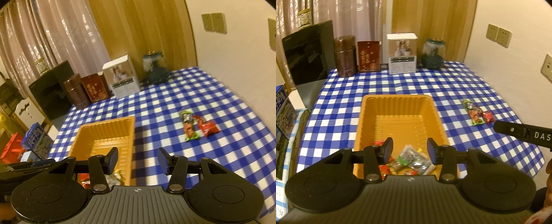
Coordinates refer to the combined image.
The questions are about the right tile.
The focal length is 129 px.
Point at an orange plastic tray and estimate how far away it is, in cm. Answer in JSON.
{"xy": [396, 110], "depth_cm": 40.7}
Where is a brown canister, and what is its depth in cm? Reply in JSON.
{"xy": [345, 56], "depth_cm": 49.7}
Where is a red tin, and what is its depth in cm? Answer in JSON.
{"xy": [369, 56], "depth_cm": 54.6}
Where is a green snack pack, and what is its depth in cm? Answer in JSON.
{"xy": [472, 113], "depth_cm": 41.8}
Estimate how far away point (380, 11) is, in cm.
107.0
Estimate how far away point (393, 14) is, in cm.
51.0
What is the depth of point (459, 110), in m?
0.455
